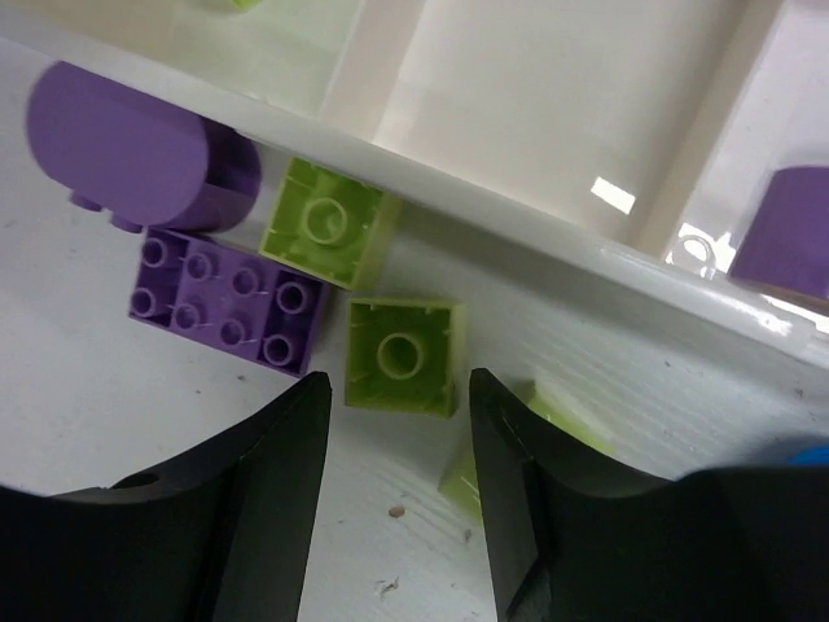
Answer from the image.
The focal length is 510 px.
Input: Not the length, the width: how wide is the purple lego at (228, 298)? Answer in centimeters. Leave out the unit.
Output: 3.1
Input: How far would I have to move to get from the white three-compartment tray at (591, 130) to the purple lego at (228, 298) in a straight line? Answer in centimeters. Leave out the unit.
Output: 11.9
